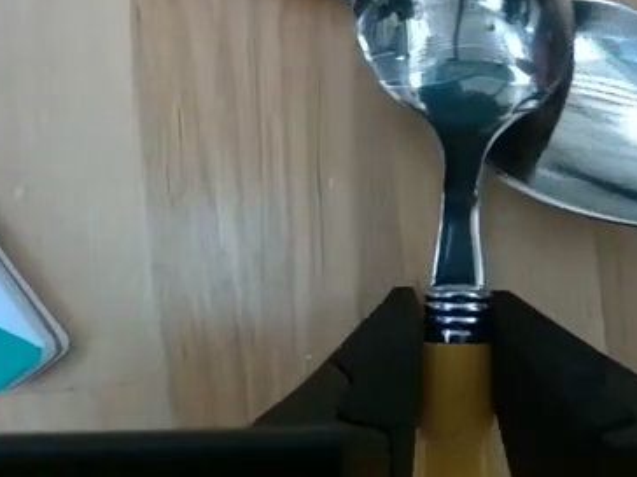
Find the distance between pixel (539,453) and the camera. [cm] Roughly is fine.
The depth is 7 cm.

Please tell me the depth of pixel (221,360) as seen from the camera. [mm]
Approximately 105 mm.

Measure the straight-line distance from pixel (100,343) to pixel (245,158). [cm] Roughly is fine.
It comes to 4 cm.

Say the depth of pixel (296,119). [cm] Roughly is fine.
Its depth is about 10 cm.

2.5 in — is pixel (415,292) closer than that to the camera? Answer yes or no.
No.

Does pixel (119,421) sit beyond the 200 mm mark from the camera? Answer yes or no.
No.

